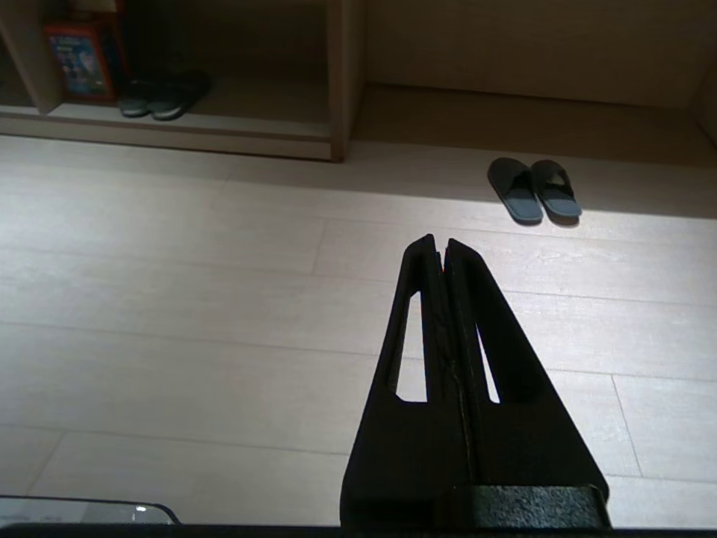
The estimated depth of pixel (273, 318) from the camera is 0.96 m.
The z-distance from the camera to pixel (48, 396) is 0.84 m.
Between pixel (48, 382) and pixel (250, 39), the greater distance from the camera belongs to pixel (250, 39).
Measured from the camera, pixel (706, 152) is 1.41 m away.
The z-distance from the camera to pixel (603, 421) is 0.78 m.
In this image, the depth of pixel (632, 155) is roughly 1.40 m.
